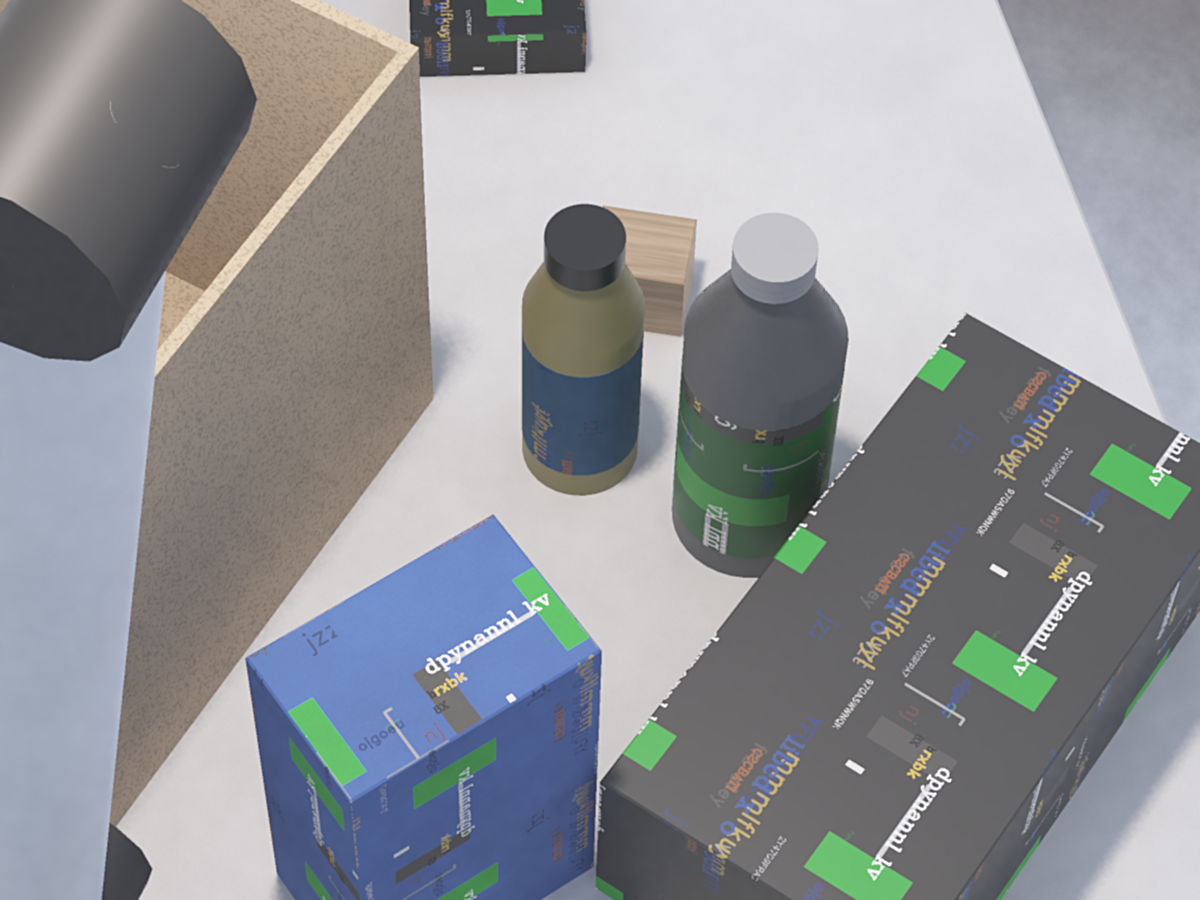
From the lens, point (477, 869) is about 116.1 cm away.
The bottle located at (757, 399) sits 119.0 cm from the camera.
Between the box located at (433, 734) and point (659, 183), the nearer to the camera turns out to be the box located at (433, 734).
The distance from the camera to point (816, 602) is 118.8 cm.
